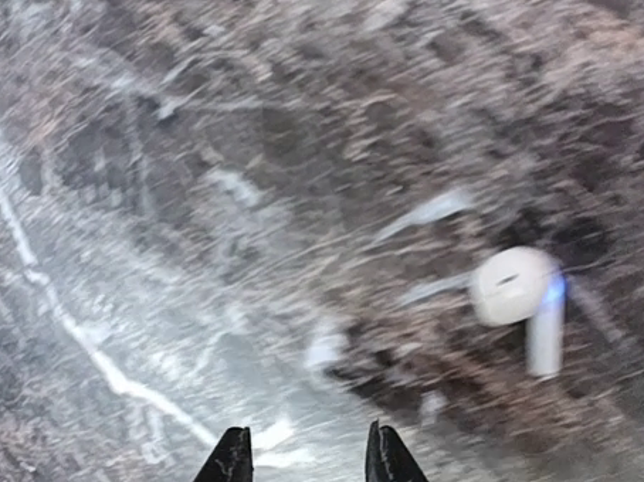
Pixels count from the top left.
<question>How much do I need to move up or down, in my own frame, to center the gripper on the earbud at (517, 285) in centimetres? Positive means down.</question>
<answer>-3.1</answer>
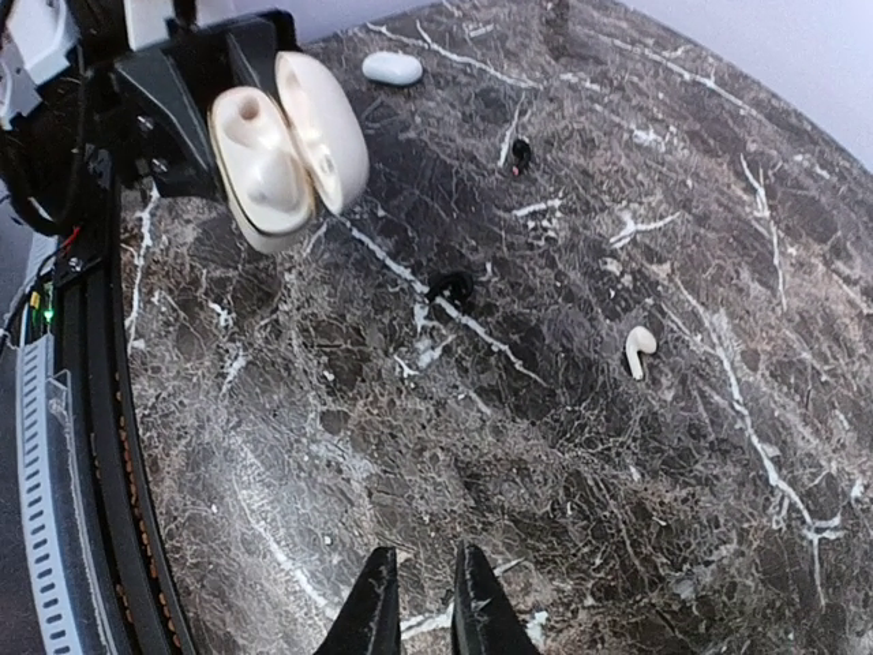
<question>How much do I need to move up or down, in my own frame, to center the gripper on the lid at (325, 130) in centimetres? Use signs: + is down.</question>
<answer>-8.5</answer>
